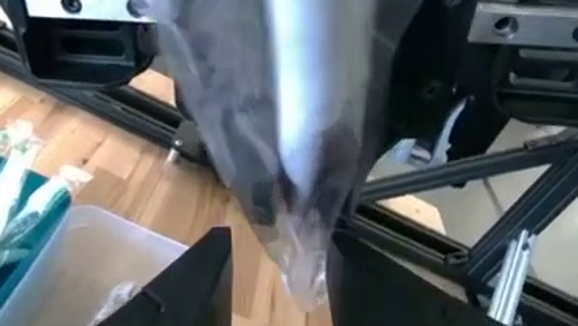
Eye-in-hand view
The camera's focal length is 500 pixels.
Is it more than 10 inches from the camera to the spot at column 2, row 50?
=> yes
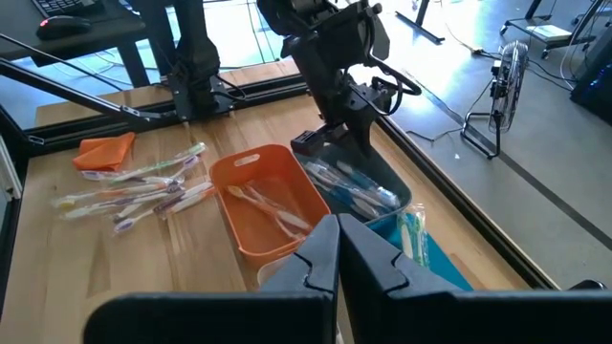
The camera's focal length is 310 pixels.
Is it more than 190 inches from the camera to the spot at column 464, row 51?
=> no
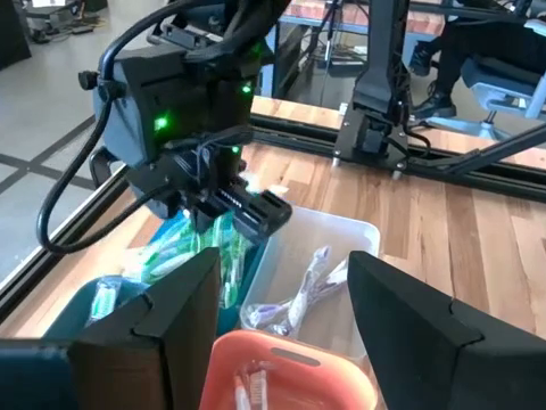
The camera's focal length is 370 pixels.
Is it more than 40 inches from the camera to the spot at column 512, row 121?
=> yes
